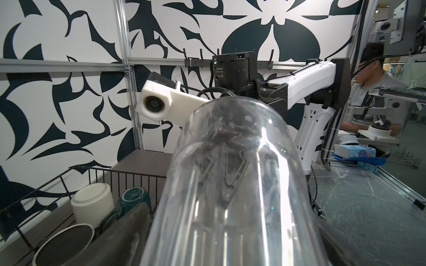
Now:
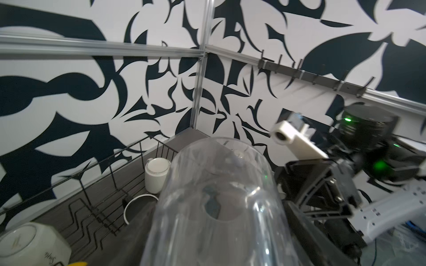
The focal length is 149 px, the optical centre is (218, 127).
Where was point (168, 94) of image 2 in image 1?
[94, 116]
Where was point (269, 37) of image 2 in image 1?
[188, 38]
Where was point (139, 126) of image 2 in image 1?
[59, 161]
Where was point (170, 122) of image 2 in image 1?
[106, 148]
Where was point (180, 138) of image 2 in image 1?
[123, 162]
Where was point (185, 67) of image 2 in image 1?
[110, 83]
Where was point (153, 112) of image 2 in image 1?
[77, 140]
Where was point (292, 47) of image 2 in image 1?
[209, 42]
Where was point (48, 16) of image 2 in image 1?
out of view
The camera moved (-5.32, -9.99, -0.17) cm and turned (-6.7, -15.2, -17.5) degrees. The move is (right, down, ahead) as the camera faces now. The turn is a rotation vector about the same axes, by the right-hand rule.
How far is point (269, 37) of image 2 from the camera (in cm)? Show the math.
Same point in image 1: (188, 38)
Lens distortion: small, but non-square pixels can throw off triangulation
Depth ≈ 63.9 cm
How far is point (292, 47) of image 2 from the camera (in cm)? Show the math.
Same point in image 1: (209, 42)
Lens distortion: small, but non-square pixels can throw off triangulation
Depth ≈ 61.0 cm
